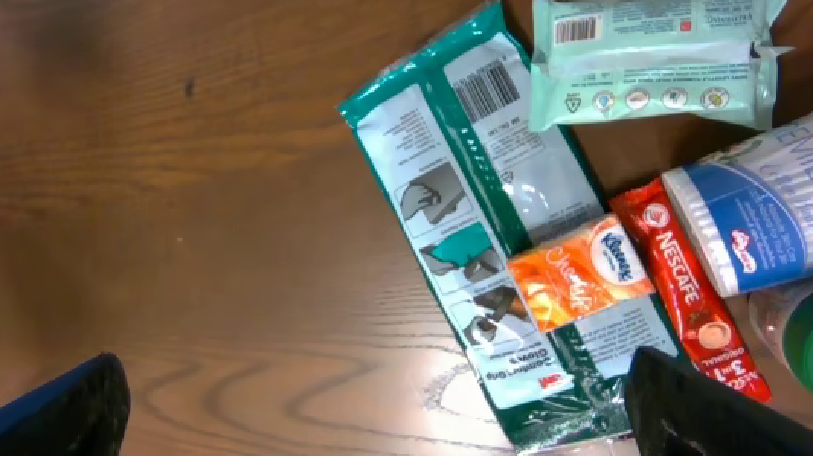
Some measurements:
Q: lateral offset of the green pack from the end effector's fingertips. Approximately 8.7 centimeters right.
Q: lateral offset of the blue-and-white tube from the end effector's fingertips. Approximately 19.2 centimeters right.
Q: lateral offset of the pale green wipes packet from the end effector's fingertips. Approximately 16.4 centimeters right.
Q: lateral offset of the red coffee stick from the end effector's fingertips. Approximately 19.6 centimeters right.
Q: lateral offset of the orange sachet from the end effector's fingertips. Approximately 12.8 centimeters right.
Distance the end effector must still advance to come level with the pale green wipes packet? 22.2 centimeters or so.
